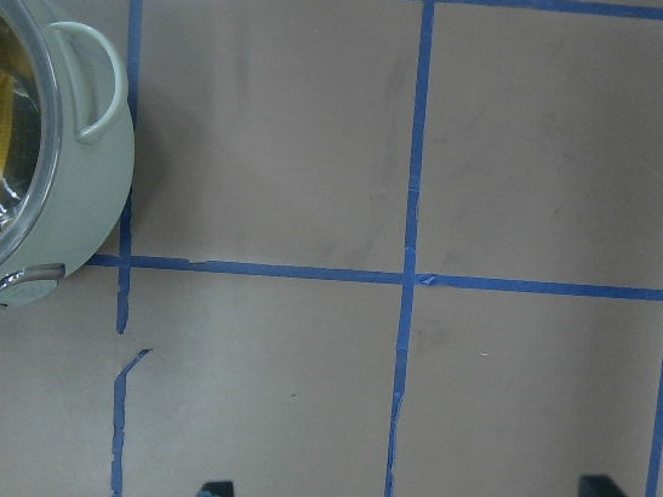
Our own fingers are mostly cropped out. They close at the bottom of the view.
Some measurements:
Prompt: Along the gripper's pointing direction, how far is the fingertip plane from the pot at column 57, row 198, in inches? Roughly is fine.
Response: Roughly 8 inches

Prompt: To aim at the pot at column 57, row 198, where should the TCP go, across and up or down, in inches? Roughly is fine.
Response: 8 inches to the left, 4 inches up

